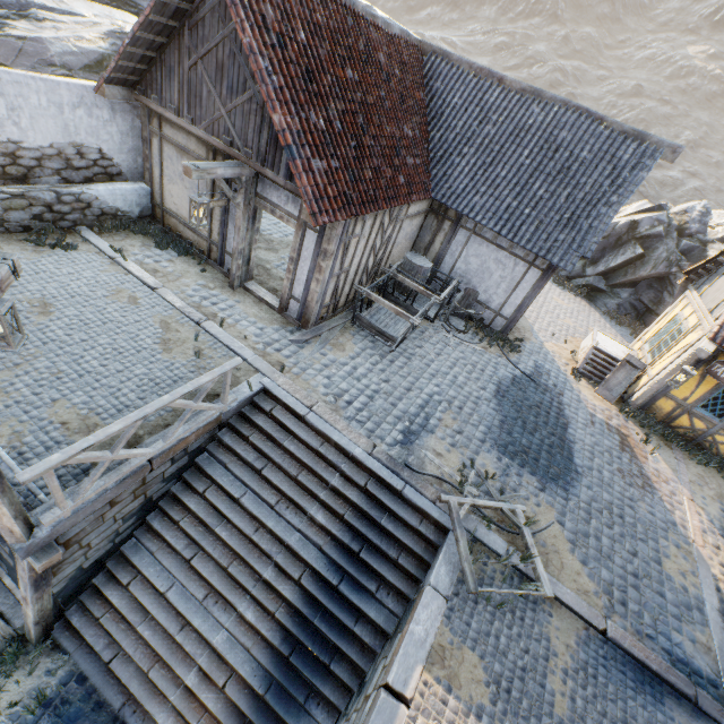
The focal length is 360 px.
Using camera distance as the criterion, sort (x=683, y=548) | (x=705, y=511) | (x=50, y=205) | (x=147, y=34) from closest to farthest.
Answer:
(x=147, y=34), (x=683, y=548), (x=50, y=205), (x=705, y=511)

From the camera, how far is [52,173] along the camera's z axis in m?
8.28

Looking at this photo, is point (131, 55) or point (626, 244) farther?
point (626, 244)

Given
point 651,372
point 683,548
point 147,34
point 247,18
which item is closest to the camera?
point 247,18

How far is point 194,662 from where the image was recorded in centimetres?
589

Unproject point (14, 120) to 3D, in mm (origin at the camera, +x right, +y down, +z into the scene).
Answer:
(-7049, -4894, 7336)

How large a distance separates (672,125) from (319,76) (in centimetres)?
7448

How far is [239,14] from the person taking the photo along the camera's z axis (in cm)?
540

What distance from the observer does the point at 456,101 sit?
1047cm

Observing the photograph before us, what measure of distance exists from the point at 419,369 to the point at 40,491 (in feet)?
24.2

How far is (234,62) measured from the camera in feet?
21.2

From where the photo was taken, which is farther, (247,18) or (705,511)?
(705,511)

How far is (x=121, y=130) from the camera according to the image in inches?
342

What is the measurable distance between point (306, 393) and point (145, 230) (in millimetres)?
6541

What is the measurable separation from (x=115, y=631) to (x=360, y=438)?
512 centimetres

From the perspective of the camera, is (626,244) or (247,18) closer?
(247,18)

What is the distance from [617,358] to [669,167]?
55.9 meters

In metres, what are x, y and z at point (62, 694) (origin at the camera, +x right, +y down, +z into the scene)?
(-4.70, 5.22, 5.69)

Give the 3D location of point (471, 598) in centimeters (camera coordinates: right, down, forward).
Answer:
(166, 361, 552)

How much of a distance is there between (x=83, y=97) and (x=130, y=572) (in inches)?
384

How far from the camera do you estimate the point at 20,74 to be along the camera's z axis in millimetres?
7047

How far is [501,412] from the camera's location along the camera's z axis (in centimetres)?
905

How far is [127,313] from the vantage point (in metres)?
7.41
